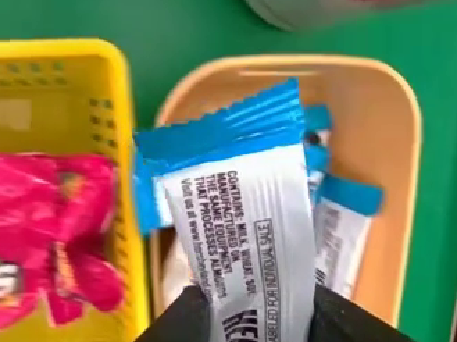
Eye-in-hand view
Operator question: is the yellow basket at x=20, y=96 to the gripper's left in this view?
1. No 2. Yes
2
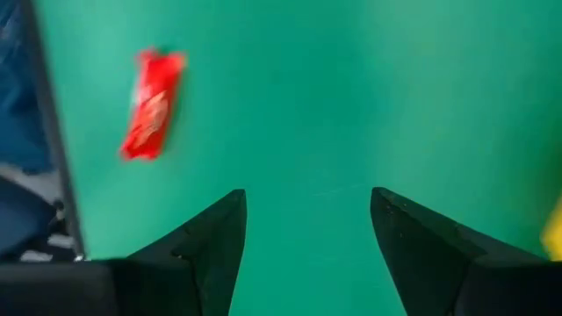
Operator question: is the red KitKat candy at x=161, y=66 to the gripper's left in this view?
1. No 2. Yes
2
